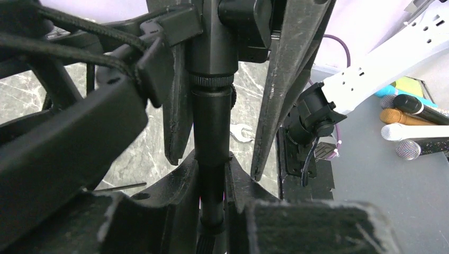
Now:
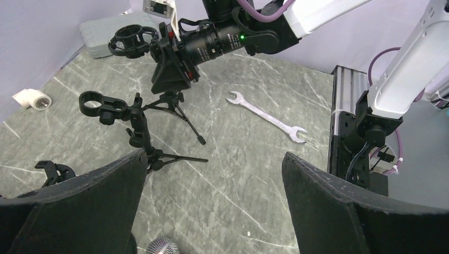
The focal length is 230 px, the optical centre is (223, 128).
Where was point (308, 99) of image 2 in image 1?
[248, 90]
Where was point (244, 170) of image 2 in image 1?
hidden
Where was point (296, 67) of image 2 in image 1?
hidden
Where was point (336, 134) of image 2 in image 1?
[281, 125]
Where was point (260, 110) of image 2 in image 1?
hidden
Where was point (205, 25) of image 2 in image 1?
moved
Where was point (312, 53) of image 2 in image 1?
hidden
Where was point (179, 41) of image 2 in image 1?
moved
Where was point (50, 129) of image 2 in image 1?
out of view
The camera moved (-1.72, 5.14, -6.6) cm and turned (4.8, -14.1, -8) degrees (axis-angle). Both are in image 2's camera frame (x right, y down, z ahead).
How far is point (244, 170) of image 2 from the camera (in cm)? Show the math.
Same point in image 1: hidden, so can't triangulate
Depth: about 48.8 cm
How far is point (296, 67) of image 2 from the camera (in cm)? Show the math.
Same point in image 1: hidden, so can't triangulate
Depth: about 69.1 cm
